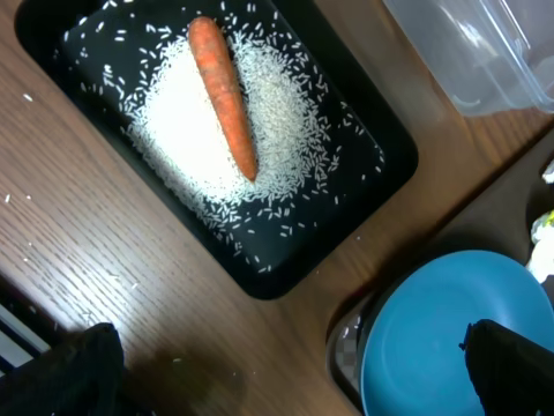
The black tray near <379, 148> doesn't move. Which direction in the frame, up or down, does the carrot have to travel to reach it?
Down.
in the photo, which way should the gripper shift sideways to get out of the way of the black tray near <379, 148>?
Left.
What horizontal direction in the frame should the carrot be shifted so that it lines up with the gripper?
Right.
